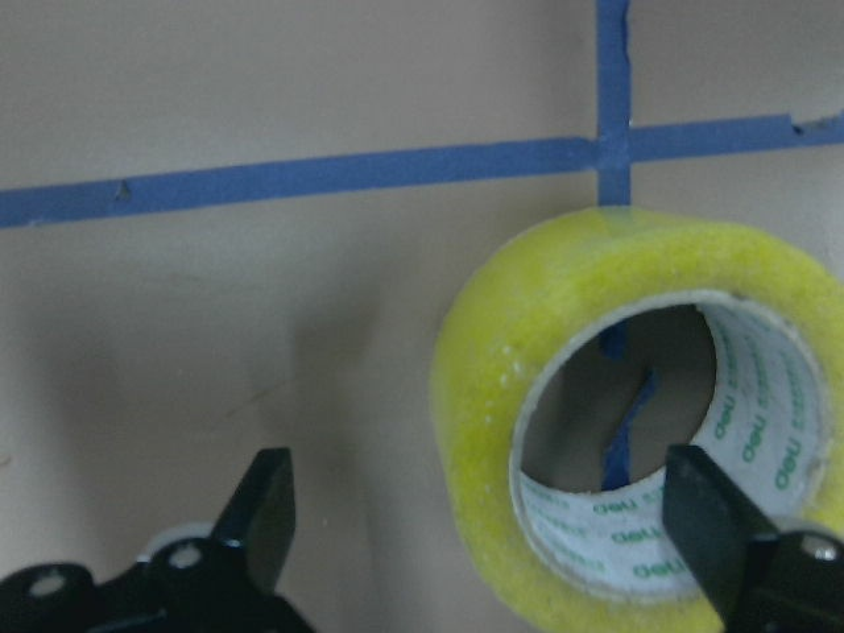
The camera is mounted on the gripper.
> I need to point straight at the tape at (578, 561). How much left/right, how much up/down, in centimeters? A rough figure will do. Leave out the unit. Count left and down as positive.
[-3, 3]
